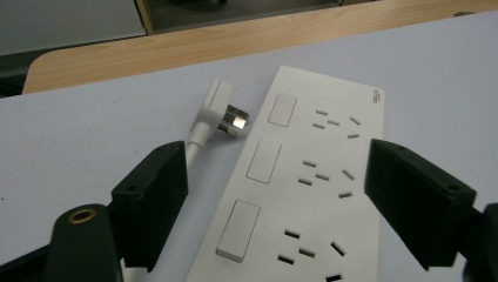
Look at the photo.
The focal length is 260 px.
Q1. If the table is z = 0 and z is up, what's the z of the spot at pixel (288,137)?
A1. 2.5 cm.

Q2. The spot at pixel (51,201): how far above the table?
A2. 0.0 cm.

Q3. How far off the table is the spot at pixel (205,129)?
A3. 2.3 cm.

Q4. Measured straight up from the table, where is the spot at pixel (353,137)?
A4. 2.5 cm.

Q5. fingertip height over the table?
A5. 6.2 cm.

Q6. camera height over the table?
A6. 15.9 cm.

